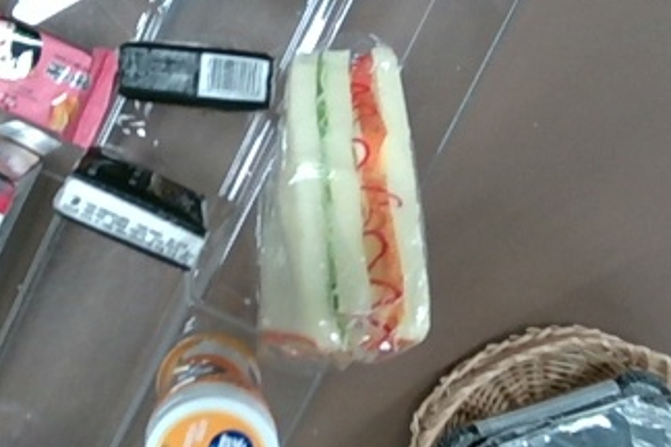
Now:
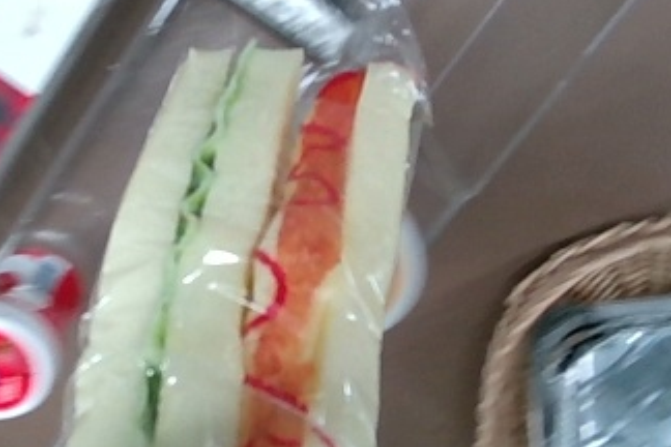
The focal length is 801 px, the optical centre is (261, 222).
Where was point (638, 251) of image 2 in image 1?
[511, 365]
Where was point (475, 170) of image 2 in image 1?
hidden
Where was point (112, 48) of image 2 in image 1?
[18, 269]
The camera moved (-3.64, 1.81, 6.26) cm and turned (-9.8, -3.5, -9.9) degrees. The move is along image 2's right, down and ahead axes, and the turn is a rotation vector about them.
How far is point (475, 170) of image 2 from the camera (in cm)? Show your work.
Match in image 1: hidden, so can't triangulate
Estimated depth ≈ 49.4 cm
